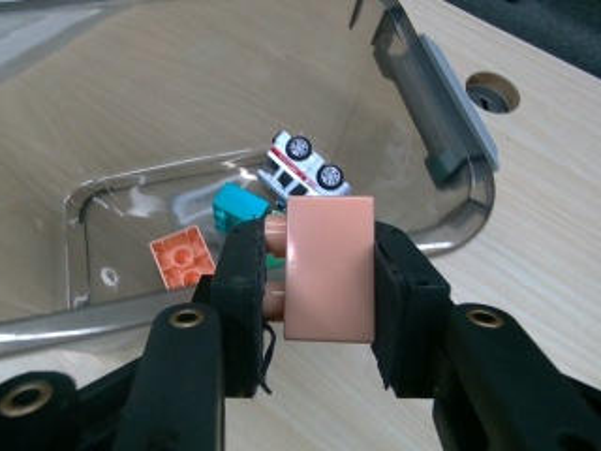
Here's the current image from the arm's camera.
Seen from the camera, in which direction would pushing the orange block at [179, 250] sideways first bring it nearer to the white toy car: right or left? -> Right.
To nest the orange block at [179, 250] onto the pink block at [329, 311], which horizontal direction must the orange block at [179, 250] move as the camera sees it: right or left? -> Right.
To focus on the white toy car instead of the pink block at [329, 311], should a photographer set the lens nearer or farther? -> Farther.
If the photo is revealed on screen with an upward wipe, which of the orange block at [179, 250] or the white toy car shows up first? -> The orange block.
In a nearest-first ordering of the orange block at [179, 250] and the pink block at [329, 311] by distance from the camera, would placing the pink block at [329, 311] first be correct or wrong? -> Correct.
With a gradient filter shading the lower part of the frame, which of the orange block at [179, 250] or the white toy car receives heavier shading? -> The orange block.
